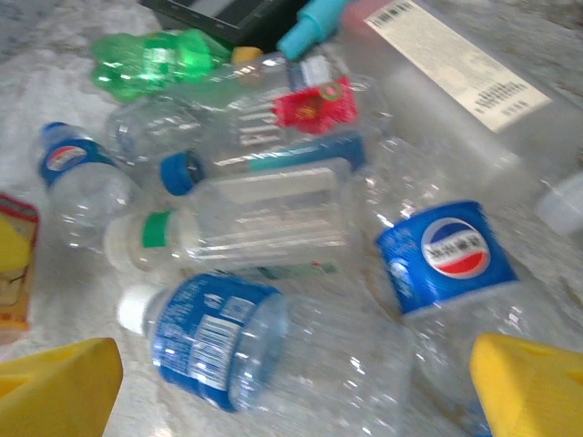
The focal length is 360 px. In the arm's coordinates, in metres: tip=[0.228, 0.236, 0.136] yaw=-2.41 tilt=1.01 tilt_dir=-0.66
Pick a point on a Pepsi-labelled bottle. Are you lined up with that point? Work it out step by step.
Pepsi-labelled bottle: at (447, 256)
Spot straight below the gripper: (338, 380)
Offset right in the picture ≈ 0.053 m
Offset up in the picture ≈ 0.047 m
Picture right, in the arm's axes = (cos(yaw), sin(yaw)) = (cos(-2.41), sin(-2.41)) = (-0.744, -0.668)
Picture up, in the arm's axes = (-sin(yaw), cos(yaw)) = (0.668, -0.744)
Move = offset right × picture right + offset up × picture up = 0.053 × (-0.744, -0.668) + 0.047 × (0.668, -0.744) = (-0.008, -0.070) m
Goal = tip + move = (0.228, 0.236) + (-0.008, -0.070) = (0.220, 0.166) m
Distance to move = √((-0.008)² + (-0.070)²) = 0.070 m
Lined up (within 0.02 m)? 0.070 ≥ 0.02, so no
